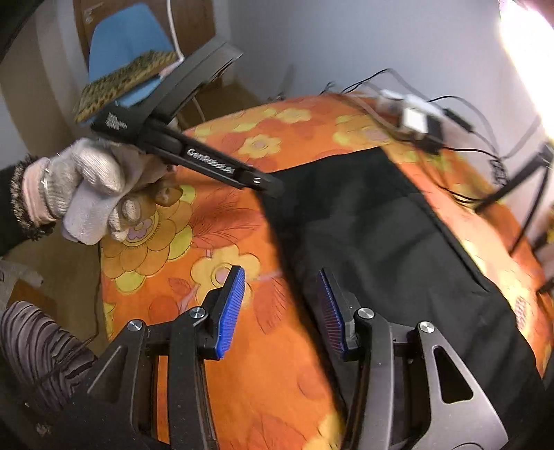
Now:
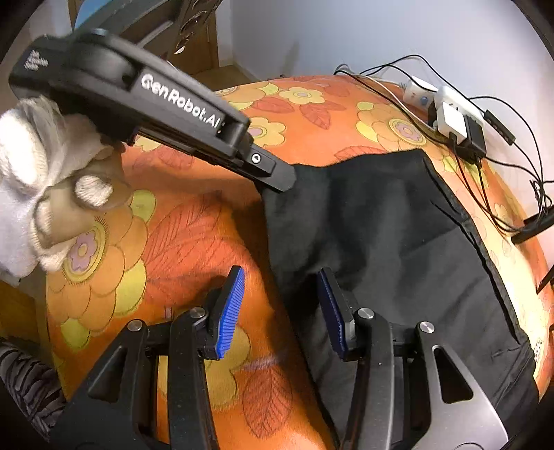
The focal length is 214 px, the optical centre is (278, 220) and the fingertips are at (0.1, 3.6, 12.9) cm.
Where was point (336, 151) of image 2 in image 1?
[315, 154]
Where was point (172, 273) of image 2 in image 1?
[211, 230]
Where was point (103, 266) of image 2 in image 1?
[158, 232]
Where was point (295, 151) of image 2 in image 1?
[288, 158]
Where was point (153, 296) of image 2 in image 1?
[198, 244]
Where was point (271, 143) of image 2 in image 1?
[271, 152]
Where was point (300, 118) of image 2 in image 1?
[291, 133]
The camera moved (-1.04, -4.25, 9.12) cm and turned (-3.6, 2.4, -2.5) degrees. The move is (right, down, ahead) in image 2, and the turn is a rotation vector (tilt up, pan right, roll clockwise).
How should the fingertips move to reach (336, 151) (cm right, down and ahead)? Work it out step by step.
Same point in image 1: (315, 154)
Lens distortion: small
Corrected for the turn = (315, 154) rotated by (3.6, -2.4, 2.5) degrees = (310, 141)
Parallax in x = 310 − 336 = -26 px
Pixels from centre = 310 − 278 = 32 px
Depth = (focal length × move right − pixels from centre × move ahead) ÷ parallax = (214 × (-1.04) − 32 × 9.12) ÷ (-26) = (-222.56 − 291.84) ÷ (-26) = -514.4 ÷ (-26) = 19.8 cm
Right of the camera ≈ 5.7 cm
Down from the camera ≈ -6.9 cm
Offset = (right, down, depth) − fingertips = (5.7, -6.9, 19.8) − (0.1, 3.6, 12.9) = (5.6, -10.5, 6.9) cm
Would closing now pinch that exact spot? no
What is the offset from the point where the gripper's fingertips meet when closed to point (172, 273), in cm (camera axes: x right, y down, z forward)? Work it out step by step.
Same point in image 1: (211, 230)
Lens distortion: too large to triangulate
Estimated depth ≈ 12.8 cm
Right of the camera ≈ -7.1 cm
Down from the camera ≈ 3.6 cm
Offset = (right, down, depth) − fingertips = (-7.1, 3.6, 12.8) − (0.1, 3.6, 12.9) = (-7.2, 0.0, -0.1) cm
Would closing now pinch that exact spot? no
